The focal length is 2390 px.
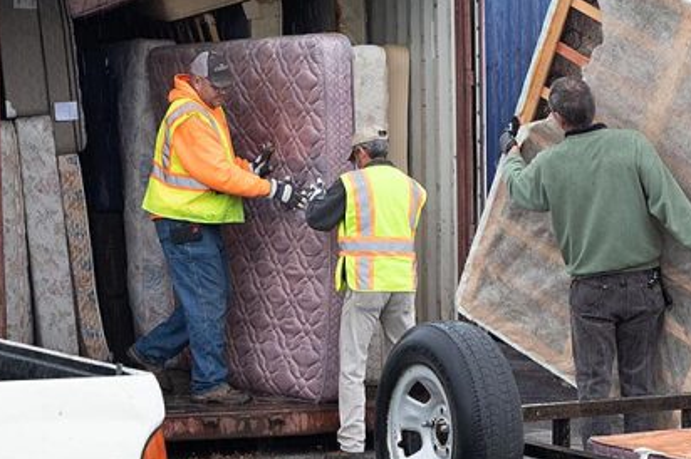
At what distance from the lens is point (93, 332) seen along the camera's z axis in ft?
43.9

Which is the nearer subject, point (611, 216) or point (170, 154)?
point (611, 216)

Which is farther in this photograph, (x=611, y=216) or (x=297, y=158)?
(x=297, y=158)

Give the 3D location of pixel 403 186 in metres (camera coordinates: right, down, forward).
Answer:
(0.28, -0.21, 11.56)

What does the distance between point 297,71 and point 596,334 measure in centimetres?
263

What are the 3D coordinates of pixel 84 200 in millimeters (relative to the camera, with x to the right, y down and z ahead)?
(-1458, -164, 13380)

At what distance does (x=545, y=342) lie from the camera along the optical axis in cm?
1083

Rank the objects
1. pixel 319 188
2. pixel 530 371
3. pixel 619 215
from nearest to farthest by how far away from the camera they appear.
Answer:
pixel 619 215 → pixel 319 188 → pixel 530 371

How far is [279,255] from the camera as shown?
12247mm

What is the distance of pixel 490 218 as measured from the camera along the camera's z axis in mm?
11005

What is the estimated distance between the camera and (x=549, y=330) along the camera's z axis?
425 inches

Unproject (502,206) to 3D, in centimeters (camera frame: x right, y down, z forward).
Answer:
(72, -10, 1094)

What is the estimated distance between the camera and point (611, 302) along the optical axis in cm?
998

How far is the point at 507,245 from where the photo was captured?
1098 centimetres

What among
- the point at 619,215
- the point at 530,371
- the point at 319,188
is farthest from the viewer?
the point at 530,371

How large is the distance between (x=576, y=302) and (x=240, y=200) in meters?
2.64

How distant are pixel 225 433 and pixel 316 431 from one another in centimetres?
49

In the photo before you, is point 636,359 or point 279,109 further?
point 279,109

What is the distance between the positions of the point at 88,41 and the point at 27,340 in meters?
2.05

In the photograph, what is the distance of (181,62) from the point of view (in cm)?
1277

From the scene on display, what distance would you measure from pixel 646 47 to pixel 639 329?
1202mm

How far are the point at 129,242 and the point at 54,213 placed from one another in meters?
0.48

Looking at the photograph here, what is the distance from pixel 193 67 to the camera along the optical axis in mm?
12125
